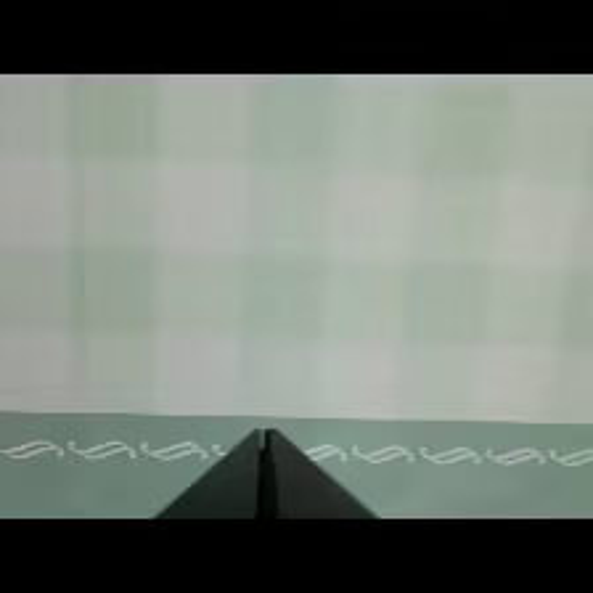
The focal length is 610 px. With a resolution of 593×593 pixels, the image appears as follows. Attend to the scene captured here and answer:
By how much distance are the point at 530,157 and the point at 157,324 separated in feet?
0.655

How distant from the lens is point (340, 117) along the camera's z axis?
0.929ft

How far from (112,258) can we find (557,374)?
9.53 inches

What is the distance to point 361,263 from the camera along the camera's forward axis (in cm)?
30.2

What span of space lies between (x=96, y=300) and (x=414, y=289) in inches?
6.23

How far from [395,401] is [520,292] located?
8.5cm

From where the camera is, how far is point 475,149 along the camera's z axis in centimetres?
29.3

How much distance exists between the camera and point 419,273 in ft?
1.004

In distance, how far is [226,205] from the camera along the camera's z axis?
28.9cm

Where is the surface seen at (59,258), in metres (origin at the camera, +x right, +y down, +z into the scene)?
(-0.094, -0.034, 0.287)

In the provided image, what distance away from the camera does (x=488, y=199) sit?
300 millimetres

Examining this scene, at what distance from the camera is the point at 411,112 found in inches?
11.25

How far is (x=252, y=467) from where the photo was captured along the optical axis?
0.528 feet

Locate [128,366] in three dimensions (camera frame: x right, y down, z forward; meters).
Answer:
(-0.065, 0.019, 0.303)

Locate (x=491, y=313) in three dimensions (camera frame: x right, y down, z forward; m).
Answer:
(0.121, -0.008, 0.315)

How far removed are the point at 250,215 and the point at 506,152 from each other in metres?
0.128

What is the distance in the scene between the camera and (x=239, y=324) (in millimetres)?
304

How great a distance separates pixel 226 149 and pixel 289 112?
0.111ft
